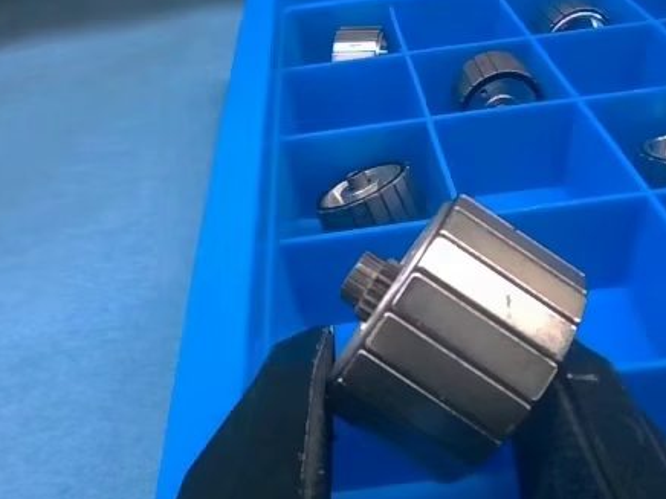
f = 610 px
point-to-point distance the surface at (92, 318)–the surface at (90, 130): 137 mm
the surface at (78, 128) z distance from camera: 293 mm
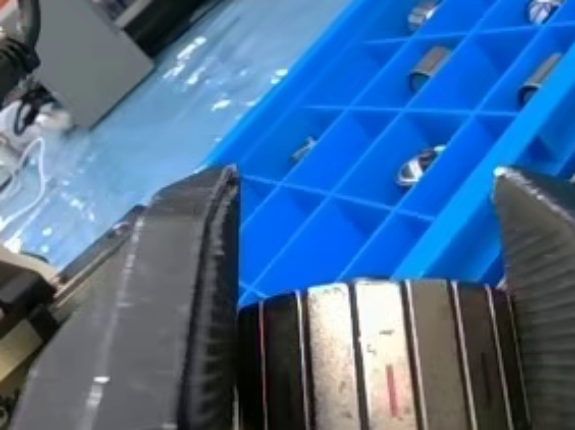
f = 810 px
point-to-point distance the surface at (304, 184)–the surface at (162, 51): 694 mm
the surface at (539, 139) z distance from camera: 276 mm
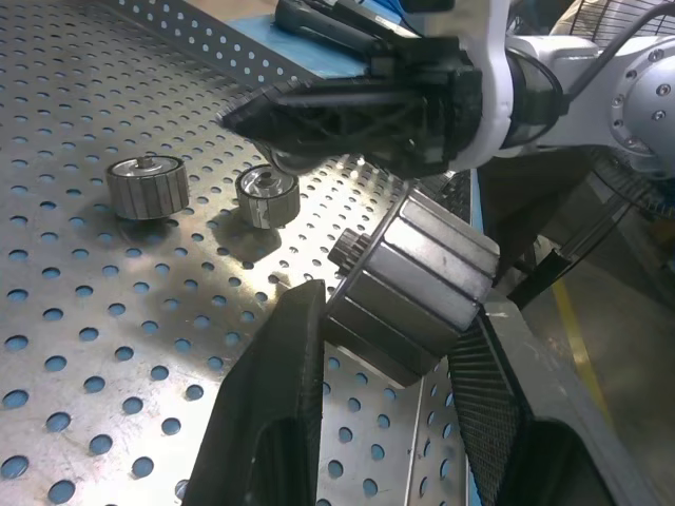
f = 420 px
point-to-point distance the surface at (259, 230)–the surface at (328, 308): 158 mm
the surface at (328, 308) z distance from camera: 82 mm
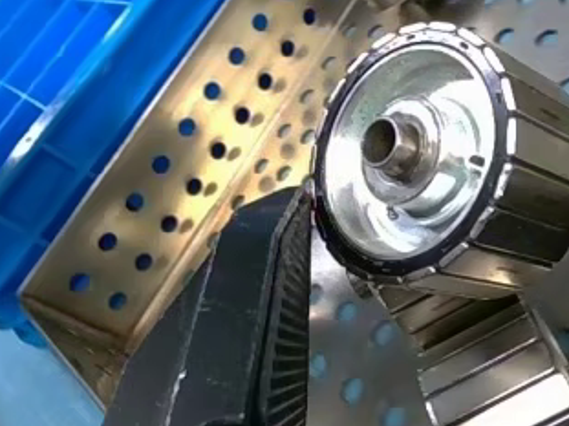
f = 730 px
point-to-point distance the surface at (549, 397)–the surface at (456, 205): 34 mm
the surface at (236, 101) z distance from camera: 251 mm
